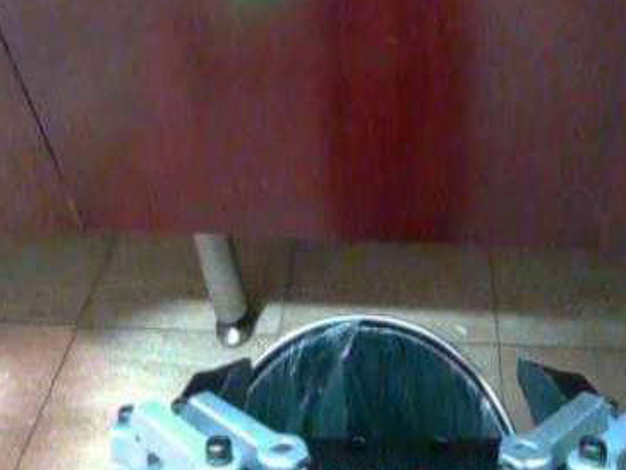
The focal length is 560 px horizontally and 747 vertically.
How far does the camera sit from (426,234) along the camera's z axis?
59.1cm

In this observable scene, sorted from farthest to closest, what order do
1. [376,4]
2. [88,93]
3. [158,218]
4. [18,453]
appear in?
1. [18,453]
2. [158,218]
3. [88,93]
4. [376,4]

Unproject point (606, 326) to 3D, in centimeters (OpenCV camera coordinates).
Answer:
(39.7, 9.3, 73.3)

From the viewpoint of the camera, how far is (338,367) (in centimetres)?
48.5

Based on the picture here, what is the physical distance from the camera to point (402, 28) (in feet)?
1.50

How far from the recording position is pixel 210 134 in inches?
21.81

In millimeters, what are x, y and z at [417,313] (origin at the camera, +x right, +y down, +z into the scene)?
(149, 82, 787)

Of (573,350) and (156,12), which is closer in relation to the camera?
(156,12)

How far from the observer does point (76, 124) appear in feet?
1.87

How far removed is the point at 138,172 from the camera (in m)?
0.60

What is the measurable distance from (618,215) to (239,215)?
39.1 cm

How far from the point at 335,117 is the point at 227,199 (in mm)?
148

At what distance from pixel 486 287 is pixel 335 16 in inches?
17.62

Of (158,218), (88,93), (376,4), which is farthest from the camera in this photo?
(158,218)

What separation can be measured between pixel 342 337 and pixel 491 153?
0.19 m

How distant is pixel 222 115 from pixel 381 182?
16.3cm

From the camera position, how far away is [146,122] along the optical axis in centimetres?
55.6

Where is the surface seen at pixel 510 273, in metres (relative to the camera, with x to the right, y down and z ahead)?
(0.287, 0.042, 0.797)

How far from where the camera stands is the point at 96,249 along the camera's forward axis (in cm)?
92.6

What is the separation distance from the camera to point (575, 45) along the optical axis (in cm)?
44.3

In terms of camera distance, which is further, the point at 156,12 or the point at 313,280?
the point at 313,280

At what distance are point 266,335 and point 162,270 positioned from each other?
19.6 centimetres

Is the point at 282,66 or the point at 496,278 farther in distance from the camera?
the point at 496,278
